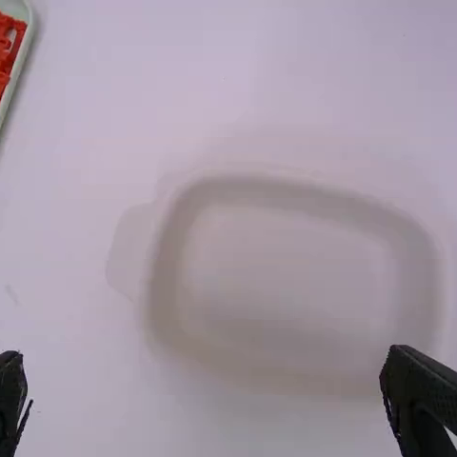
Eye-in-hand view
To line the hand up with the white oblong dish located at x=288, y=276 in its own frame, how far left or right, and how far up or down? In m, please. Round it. It's 0.06 meters right and 0.07 meters down.
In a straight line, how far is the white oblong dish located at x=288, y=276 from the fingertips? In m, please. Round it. Something like 0.19 meters.
